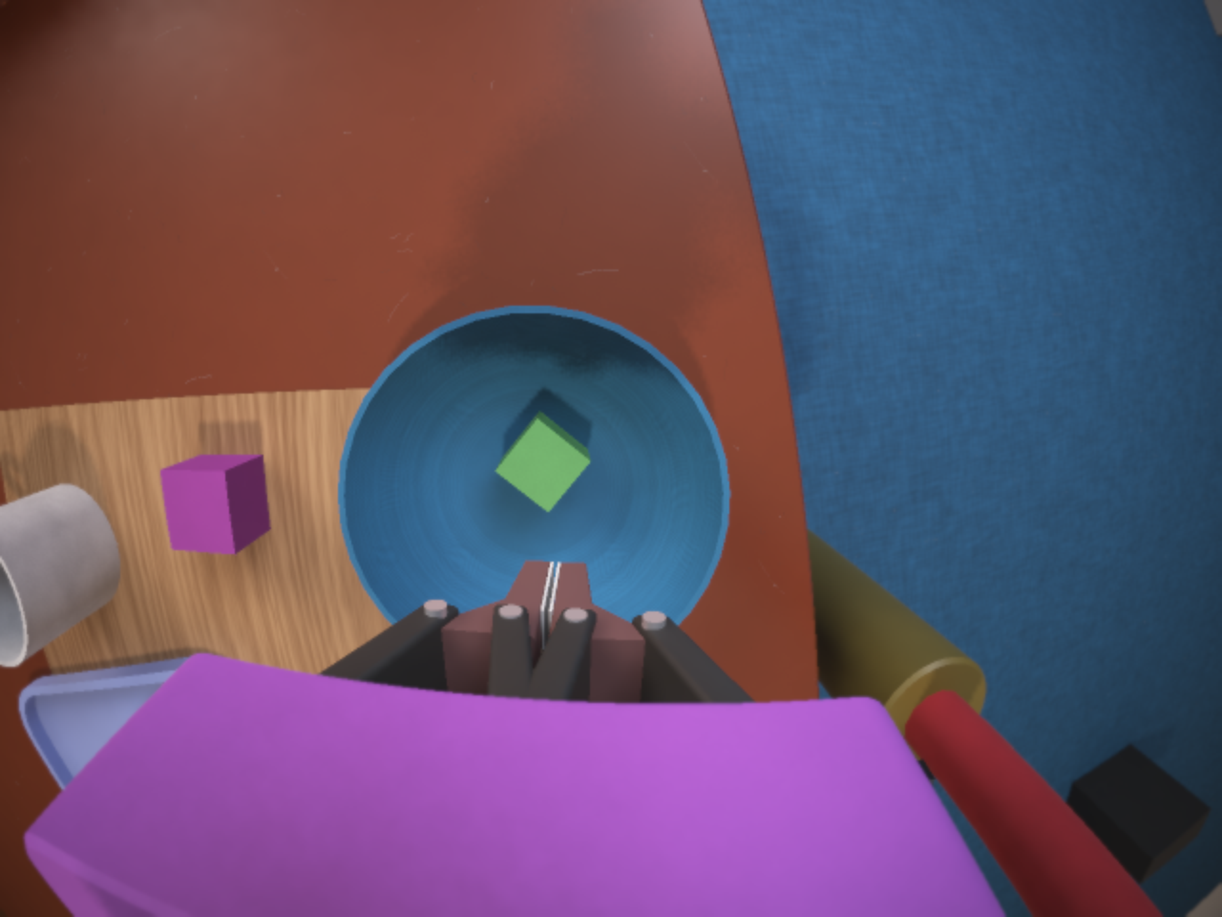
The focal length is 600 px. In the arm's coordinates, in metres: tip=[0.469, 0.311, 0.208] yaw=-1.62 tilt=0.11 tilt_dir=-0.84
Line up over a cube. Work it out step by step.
Cube: at (543, 461)
Where the gripper would land: (556, 487)
Error right in the image ≈ -0.007 m
Error up in the image ≈ 0.012 m
Image right, in the arm's axes = (cos(yaw), sin(yaw)) = (cos(-1.62), sin(-1.62)) = (-0.049, -0.999)
Image up, in the arm's axes = (-sin(yaw), cos(yaw)) = (0.999, -0.049)
Move = error right · image right + error up · image up = -0.007 · (-0.049, -0.999) + 0.012 · (0.999, -0.049) = (0.012, 0.006) m
New position = tip + move = (0.469, 0.311) + (0.012, 0.006) = (0.481, 0.317) m
Length of the move = √(0.012² + 0.006²) = 0.013 m
Lined up to begin with (within 0.02 m)? 0.013 < 0.02, so yes
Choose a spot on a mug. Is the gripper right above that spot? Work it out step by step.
Mug: at (52, 568)
Where the gripper would land: (556, 487)
Error right in the image ≈ -0.274 m
Error up in the image ≈ -0.049 m
Image right, in the arm's axes = (cos(yaw), sin(yaw)) = (cos(-1.62), sin(-1.62)) = (-0.049, -0.999)
Image up, in the arm's axes = (-sin(yaw), cos(yaw)) = (0.999, -0.049)
Move = error right · image right + error up · image up = -0.274 · (-0.049, -0.999) + (-0.049) · (0.999, -0.049) = (-0.036, 0.276) m
New position = tip + move = (0.469, 0.311) + (-0.036, 0.276) = (0.433, 0.587) m
Length of the move = √((-0.036)² + 0.276²) = 0.278 m
Lined up (within 0.02 m)? 0.278 ≥ 0.02, so no
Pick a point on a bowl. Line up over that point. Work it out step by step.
Bowl: at (482, 526)
Where the gripper would land: (556, 487)
Error right in the image ≈ -0.037 m
Error up in the image ≈ -0.027 m
Image right, in the arm's axes = (cos(yaw), sin(yaw)) = (cos(-1.62), sin(-1.62)) = (-0.049, -0.999)
Image up, in the arm's axes = (-sin(yaw), cos(yaw)) = (0.999, -0.049)
Move = error right · image right + error up · image up = -0.037 · (-0.049, -0.999) + (-0.027) · (0.999, -0.049) = (-0.025, 0.038) m
New position = tip + move = (0.469, 0.311) + (-0.025, 0.038) = (0.444, 0.349) m
Length of the move = √((-0.025)² + 0.038²) = 0.045 m
Lined up to begin with (within 0.02 m)? 0.045 ≥ 0.02, so no
